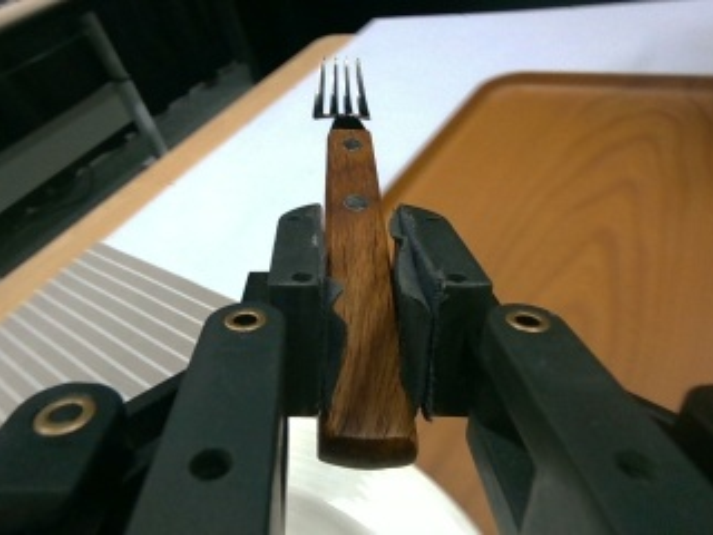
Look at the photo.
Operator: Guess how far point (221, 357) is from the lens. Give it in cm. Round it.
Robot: 7 centimetres
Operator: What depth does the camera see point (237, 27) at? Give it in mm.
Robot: 1517 millimetres
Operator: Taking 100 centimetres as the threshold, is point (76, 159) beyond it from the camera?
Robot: yes
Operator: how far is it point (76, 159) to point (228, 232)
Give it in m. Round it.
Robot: 1.65 metres
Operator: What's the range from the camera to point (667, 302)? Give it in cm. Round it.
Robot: 25 centimetres
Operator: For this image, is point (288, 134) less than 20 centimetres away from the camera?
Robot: no
